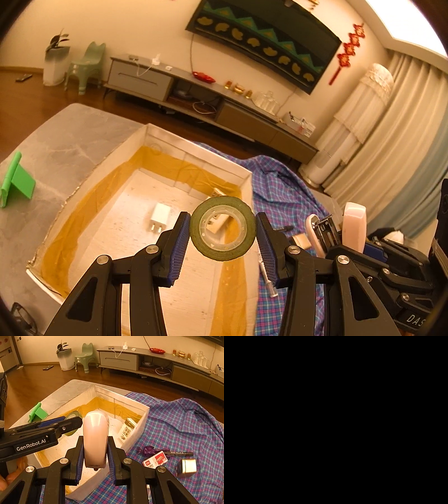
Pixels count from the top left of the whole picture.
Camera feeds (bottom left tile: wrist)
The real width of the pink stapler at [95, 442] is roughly 2.2 centimetres.
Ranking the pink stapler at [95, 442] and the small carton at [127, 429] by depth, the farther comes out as the small carton.
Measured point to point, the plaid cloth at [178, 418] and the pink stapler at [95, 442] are 46.5 centimetres apart.
